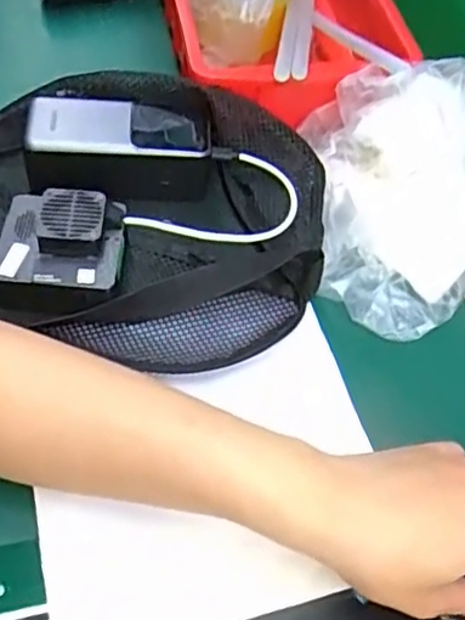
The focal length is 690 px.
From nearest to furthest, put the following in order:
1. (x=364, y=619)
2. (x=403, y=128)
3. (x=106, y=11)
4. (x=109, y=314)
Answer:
(x=364, y=619) < (x=109, y=314) < (x=403, y=128) < (x=106, y=11)

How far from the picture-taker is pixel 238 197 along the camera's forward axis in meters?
0.510

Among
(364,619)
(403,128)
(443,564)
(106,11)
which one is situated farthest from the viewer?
(106,11)

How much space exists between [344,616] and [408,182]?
11.70 inches

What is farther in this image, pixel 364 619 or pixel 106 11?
pixel 106 11

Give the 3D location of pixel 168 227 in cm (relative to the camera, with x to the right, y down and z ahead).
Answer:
(-4.2, -5.4, 45.2)

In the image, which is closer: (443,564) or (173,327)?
(443,564)

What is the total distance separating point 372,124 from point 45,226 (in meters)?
0.243

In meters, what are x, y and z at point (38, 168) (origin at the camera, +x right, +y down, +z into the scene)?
(-0.135, -0.098, 0.473)

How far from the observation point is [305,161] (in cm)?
49.6

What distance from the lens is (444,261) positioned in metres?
0.533

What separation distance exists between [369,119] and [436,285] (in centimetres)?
13.8

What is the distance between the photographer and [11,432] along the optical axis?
0.328 meters

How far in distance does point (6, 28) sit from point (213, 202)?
305mm

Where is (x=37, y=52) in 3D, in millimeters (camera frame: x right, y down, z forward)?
(-189, -248, 654)

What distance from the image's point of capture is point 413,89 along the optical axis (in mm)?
477

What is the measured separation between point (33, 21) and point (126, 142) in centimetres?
26.0

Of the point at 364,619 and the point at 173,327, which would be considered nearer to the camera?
the point at 364,619

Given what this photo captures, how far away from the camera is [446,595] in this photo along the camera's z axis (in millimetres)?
338

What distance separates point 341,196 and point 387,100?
78 millimetres

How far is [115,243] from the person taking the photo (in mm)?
447

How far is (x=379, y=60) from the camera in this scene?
49.3 centimetres

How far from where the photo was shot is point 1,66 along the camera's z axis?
65.7 centimetres
